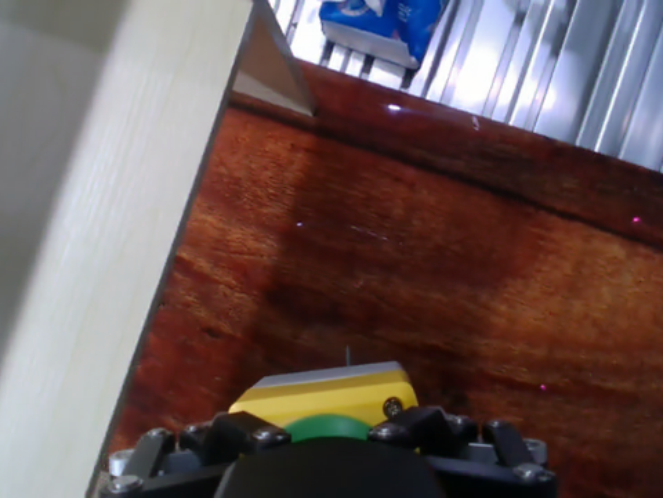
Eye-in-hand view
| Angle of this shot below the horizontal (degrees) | 85 |
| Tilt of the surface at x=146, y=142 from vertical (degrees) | 90 |
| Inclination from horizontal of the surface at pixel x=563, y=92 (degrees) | 3 |
